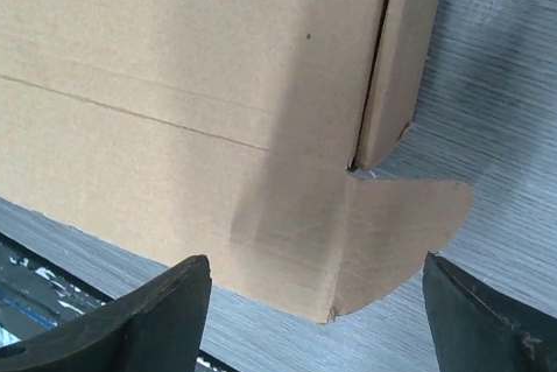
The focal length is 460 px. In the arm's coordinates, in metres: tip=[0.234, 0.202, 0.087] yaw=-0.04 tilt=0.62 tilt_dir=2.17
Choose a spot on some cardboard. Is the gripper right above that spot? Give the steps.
Cardboard: pixel (174, 85)
Where the gripper would land: (315, 257)
Error right in the picture ≈ -0.051 m
Error up in the picture ≈ 0.053 m
Picture right, in the arm's axes = (cos(yaw), sin(yaw)) = (cos(-0.04), sin(-0.04)) = (0.999, -0.040)
Picture up, in the arm's axes = (-sin(yaw), cos(yaw)) = (0.040, 0.999)
Move = error right * picture right + error up * picture up = -0.051 * (0.999, -0.040) + 0.053 * (0.040, 0.999) = (-0.049, 0.055) m
Goal = tip + move = (0.234, 0.202) + (-0.049, 0.055) = (0.185, 0.257) m
Length of the move = sqrt((-0.049)^2 + 0.055^2) = 0.074 m
Lined up (within 0.02 m)? 0.074 >= 0.02, so no
